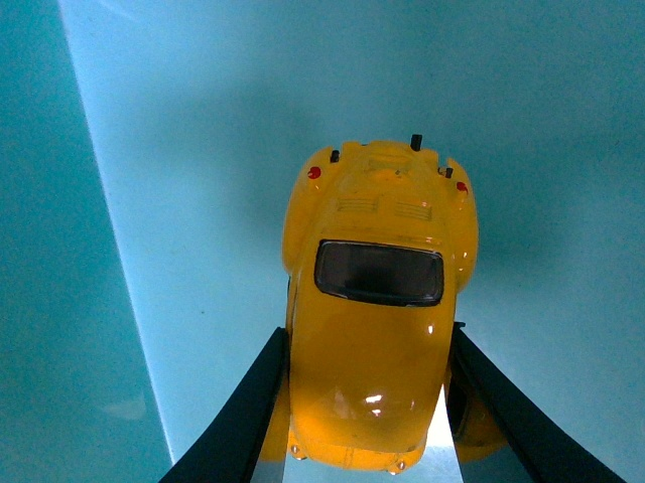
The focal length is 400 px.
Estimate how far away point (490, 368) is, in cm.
8.1
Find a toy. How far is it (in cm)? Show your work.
Location: (379, 242)
Edge pixels: (288, 292), (455, 309)
Size in pixels = √((455 - 288)² + (309 - 292)²) = 168 px
Real size ≈ 3.5 cm
Depth = focal length × real size / size in pixels = 400 × 3.5 / 168 = 8.3 cm
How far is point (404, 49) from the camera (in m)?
0.13
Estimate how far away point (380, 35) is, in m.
0.13
